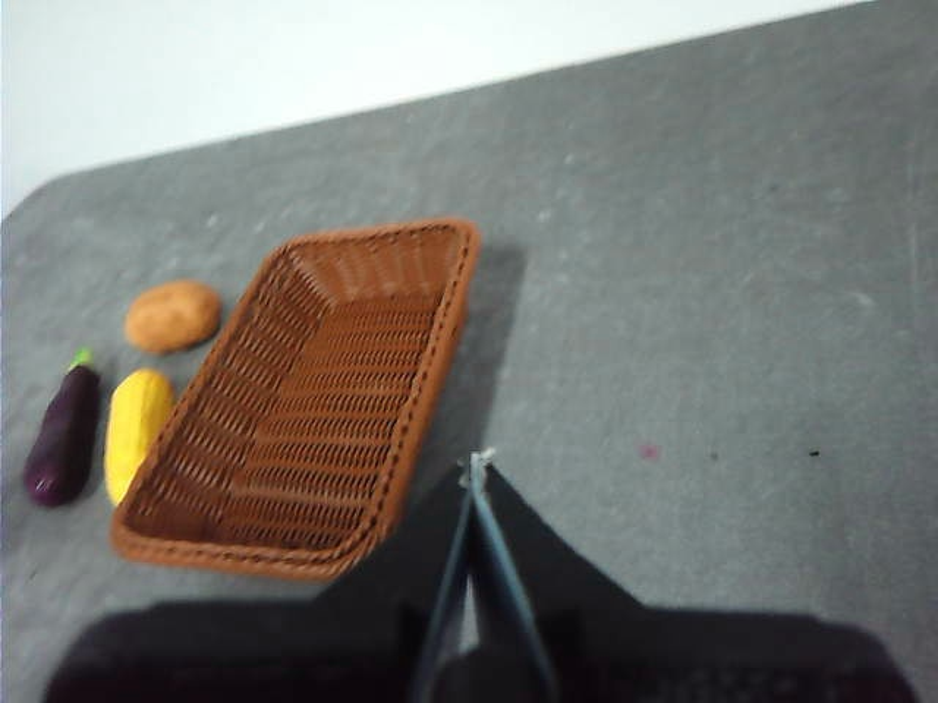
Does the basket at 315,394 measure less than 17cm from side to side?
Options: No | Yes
No
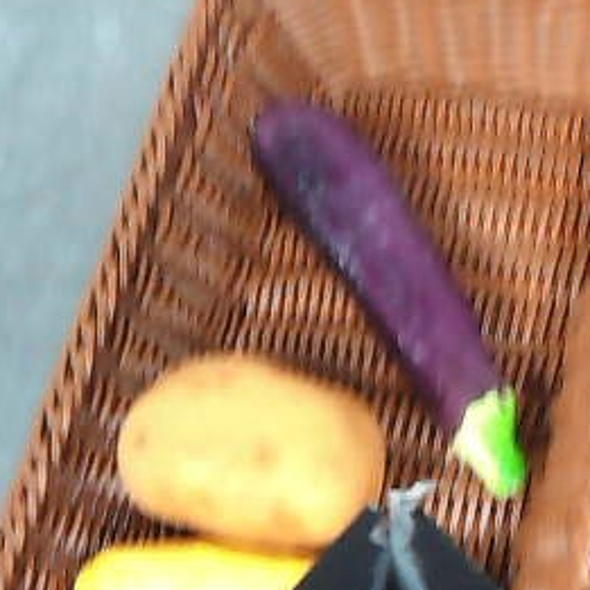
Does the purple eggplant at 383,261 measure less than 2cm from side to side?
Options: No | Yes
No
